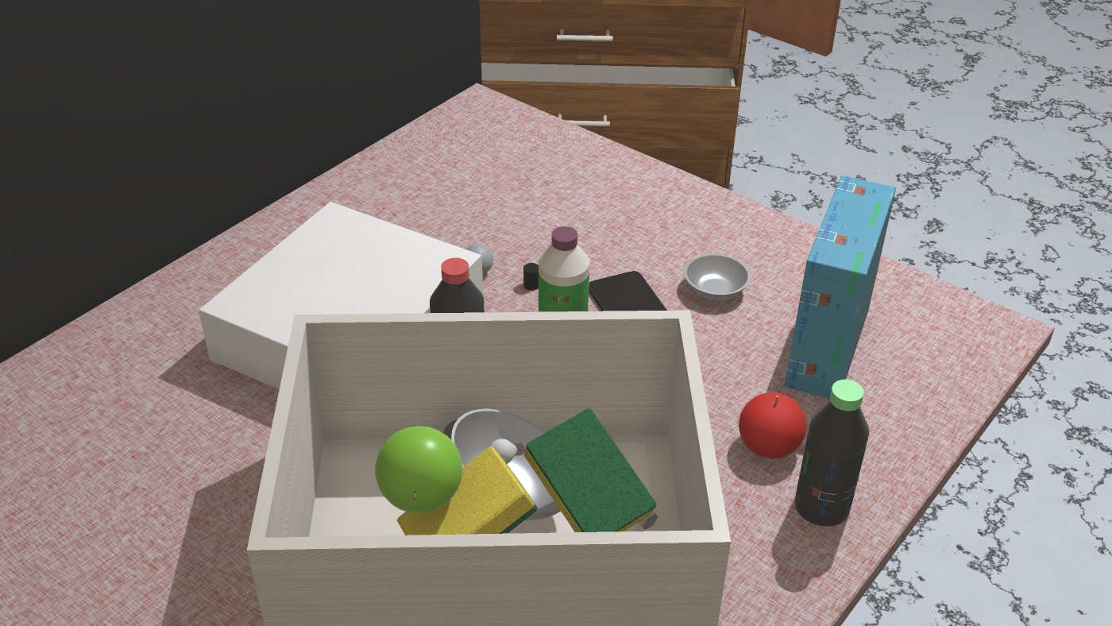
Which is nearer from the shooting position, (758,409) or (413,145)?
(758,409)

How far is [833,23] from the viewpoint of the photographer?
133.73 inches

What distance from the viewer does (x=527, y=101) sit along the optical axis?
2695 millimetres

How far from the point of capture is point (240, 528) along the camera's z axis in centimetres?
125.5

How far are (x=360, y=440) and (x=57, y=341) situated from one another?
0.410 m

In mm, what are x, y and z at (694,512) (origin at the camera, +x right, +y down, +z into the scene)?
(129, 185, 1153)

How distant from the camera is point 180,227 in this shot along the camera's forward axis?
5.168ft

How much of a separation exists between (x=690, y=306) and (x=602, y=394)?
26.3cm

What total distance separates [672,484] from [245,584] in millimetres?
442

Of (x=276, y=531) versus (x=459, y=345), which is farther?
(x=459, y=345)

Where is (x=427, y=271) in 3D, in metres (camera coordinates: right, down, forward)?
(-0.151, -0.049, 1.455)

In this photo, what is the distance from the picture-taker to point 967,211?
2893mm

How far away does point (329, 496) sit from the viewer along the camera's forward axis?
50.60 inches

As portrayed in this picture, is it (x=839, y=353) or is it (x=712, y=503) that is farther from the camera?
(x=839, y=353)

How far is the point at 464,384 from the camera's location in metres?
1.300

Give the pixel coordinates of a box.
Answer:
[839,285]

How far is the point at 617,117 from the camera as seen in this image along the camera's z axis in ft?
8.905

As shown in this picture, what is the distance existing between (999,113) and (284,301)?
2395 mm
